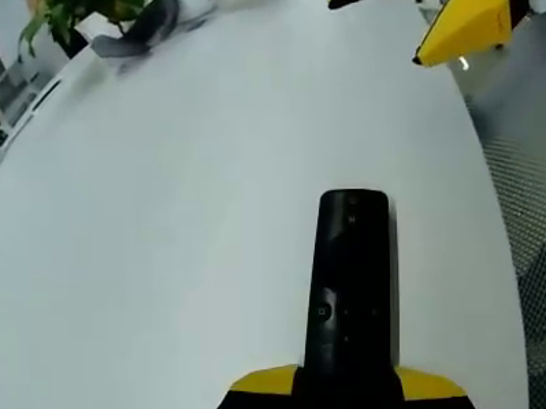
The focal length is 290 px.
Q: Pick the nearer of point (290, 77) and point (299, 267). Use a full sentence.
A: In the depth comparison of point (290, 77) and point (299, 267), the closer one is point (299, 267).
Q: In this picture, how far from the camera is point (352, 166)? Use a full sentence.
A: The distance from the camera to point (352, 166) is 18.1cm.
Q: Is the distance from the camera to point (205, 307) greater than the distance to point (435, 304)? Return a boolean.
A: True
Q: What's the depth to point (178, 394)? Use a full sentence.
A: The distance between the lens and point (178, 394) is 13.0cm.
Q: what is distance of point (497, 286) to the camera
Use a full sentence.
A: From the lens, point (497, 286) is about 11.3cm away.
